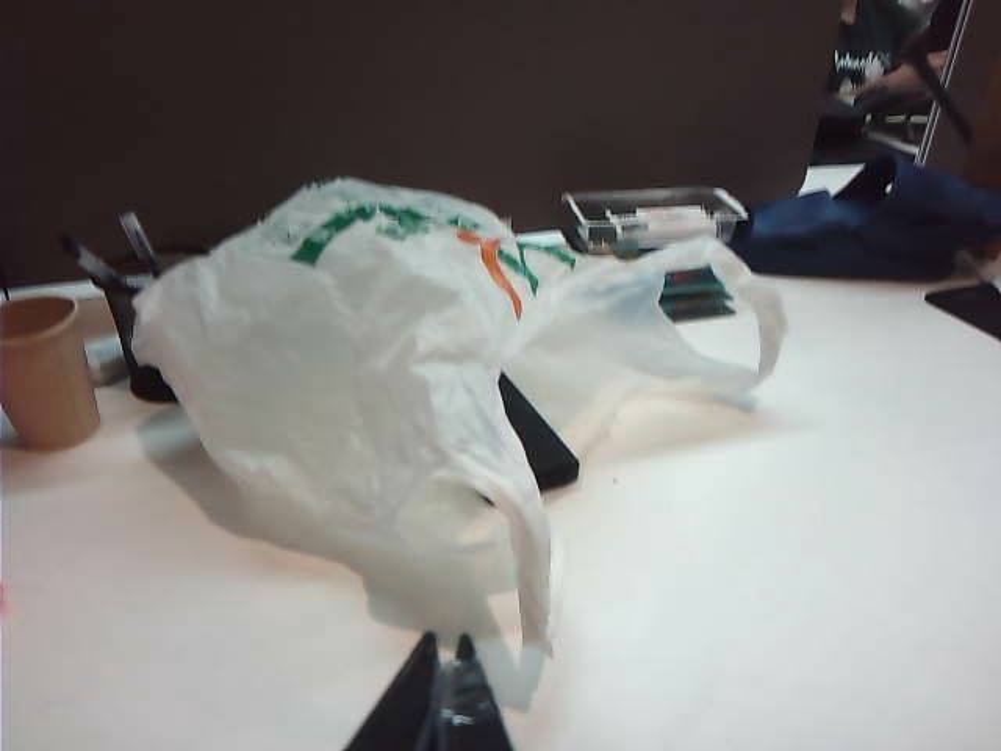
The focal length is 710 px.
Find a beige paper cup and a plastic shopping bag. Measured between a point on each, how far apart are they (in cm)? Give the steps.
Beige paper cup: at (47, 391), depth ~ 49.3 cm
Plastic shopping bag: at (332, 351), depth ~ 40.3 cm
Gap in the image plane ~ 22.0 cm
Depth gap = 49.3 - 40.3 = 9.0 cm
Total distance = sqrt(gap in the image plane**2 + depth gap**2) = sqrt(22.0**2 + 9.0**2) = 23.8 cm
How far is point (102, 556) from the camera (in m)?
0.428
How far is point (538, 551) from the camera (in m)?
0.311
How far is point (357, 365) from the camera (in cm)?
39.6
